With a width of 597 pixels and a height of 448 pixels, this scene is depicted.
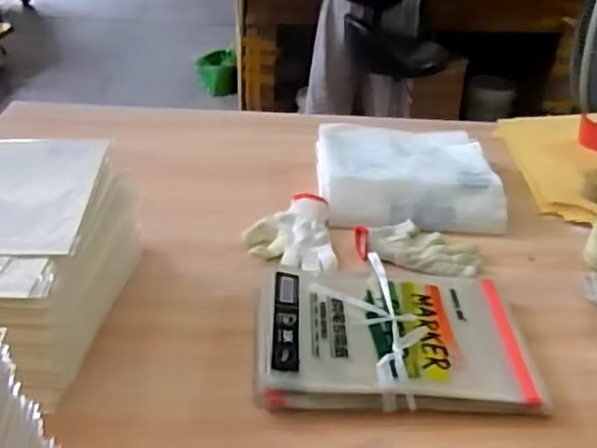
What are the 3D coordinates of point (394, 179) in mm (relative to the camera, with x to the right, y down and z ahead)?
(157, -72, 1044)

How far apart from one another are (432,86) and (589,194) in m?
1.712

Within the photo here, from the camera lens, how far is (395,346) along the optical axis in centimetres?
74.2

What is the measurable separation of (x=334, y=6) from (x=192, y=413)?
180.9 centimetres

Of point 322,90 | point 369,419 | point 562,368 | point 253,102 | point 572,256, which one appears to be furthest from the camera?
point 253,102

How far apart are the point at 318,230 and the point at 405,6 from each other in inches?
55.88

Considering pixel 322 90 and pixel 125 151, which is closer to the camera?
pixel 125 151

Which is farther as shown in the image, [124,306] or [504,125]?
[504,125]

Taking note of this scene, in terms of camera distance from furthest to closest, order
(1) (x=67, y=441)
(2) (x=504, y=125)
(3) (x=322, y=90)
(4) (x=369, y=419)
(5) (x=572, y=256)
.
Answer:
(3) (x=322, y=90), (2) (x=504, y=125), (5) (x=572, y=256), (4) (x=369, y=419), (1) (x=67, y=441)

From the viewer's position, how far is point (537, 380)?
0.744 m

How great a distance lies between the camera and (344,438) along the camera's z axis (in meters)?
0.689

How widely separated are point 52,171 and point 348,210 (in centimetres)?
44.8

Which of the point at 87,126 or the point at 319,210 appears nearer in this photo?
the point at 319,210

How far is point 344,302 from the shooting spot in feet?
2.740

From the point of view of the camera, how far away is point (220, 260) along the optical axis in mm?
954

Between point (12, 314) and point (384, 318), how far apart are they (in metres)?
0.432

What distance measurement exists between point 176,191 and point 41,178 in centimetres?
31.3

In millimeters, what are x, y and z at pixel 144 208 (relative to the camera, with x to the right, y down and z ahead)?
(-248, -24, 1034)

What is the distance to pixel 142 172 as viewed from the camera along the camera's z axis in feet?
3.753

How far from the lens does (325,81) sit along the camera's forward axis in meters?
2.396

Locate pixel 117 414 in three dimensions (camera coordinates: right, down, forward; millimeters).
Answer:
(-191, 201, 676)

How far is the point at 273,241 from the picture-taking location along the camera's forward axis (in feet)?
3.207

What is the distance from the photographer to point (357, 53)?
2.078 meters
